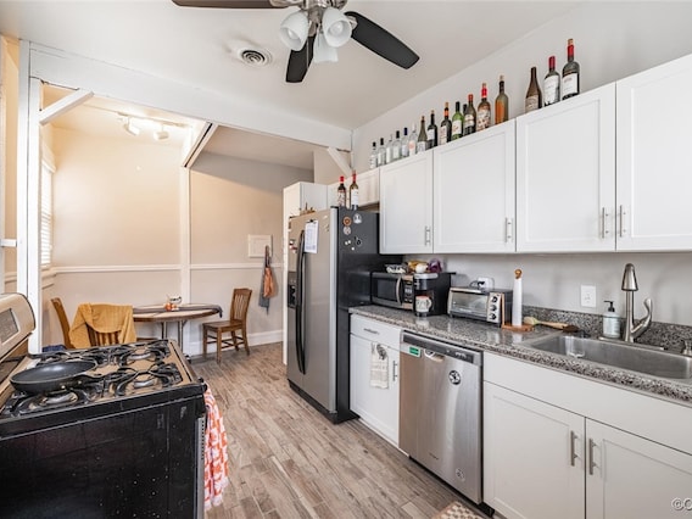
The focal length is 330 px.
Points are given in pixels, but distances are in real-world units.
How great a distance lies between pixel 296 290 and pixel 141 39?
2.07m

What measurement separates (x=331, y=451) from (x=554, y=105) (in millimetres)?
2467

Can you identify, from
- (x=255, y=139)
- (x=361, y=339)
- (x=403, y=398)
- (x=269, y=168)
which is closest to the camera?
(x=403, y=398)

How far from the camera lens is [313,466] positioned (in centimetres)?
210

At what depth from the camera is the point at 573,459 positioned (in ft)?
4.25

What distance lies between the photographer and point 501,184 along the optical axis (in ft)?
6.36

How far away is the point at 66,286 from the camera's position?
3.96 metres

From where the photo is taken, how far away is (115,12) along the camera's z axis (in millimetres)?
1965

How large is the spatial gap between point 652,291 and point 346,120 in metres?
2.86

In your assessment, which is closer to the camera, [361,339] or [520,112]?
[520,112]

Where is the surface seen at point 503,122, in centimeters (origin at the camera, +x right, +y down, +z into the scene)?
(94, -82, 195)

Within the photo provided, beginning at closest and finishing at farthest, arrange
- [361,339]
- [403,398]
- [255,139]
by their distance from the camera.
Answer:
[403,398], [361,339], [255,139]

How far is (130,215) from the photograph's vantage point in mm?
4286

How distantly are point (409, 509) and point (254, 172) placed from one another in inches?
178

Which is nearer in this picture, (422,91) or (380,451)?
(380,451)

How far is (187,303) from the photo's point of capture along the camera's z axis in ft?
14.7

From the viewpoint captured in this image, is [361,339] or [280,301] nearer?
[361,339]

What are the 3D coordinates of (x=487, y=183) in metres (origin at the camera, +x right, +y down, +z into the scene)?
(0.88, -0.47, 2.01)

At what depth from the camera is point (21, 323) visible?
4.39 ft

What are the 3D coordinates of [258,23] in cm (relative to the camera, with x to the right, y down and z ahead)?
(-52, -142, 201)

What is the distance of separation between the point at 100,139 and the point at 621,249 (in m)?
5.12

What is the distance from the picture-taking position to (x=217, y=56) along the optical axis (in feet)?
7.74

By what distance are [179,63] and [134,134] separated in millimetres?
1777
